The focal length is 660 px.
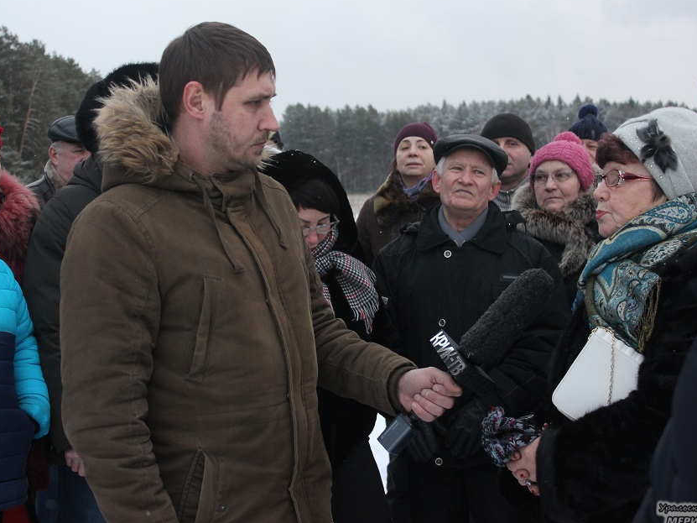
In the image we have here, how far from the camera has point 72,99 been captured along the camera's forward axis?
99.6ft

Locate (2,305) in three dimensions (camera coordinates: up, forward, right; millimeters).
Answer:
(-186, 2702, -1447)

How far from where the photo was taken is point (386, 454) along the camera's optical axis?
542 centimetres

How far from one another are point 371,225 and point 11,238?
9.14 feet

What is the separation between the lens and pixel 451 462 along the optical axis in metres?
3.19

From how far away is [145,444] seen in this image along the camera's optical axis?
183cm

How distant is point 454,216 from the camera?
355cm

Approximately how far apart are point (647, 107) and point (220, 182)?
175 ft

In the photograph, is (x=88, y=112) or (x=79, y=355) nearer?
(x=79, y=355)

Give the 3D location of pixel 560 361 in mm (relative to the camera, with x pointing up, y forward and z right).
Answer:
(-365, 2433, 775)

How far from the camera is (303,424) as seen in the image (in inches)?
83.7

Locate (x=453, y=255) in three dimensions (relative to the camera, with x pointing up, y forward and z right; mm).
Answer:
(31, 3432, 543)

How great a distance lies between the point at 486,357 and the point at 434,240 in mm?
1265

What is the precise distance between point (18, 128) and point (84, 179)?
25211mm

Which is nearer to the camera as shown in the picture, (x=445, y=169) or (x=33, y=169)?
(x=445, y=169)

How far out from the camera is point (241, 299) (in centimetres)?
198

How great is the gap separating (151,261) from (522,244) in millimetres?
2139

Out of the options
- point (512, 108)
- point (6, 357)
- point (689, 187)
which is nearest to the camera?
point (689, 187)

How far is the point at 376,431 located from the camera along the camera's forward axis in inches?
237

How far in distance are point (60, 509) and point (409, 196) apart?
3.14 m

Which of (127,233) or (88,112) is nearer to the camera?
(127,233)

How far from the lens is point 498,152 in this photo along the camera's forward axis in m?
3.58

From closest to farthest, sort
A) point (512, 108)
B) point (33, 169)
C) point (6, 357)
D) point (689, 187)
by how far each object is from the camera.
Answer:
point (689, 187)
point (6, 357)
point (33, 169)
point (512, 108)
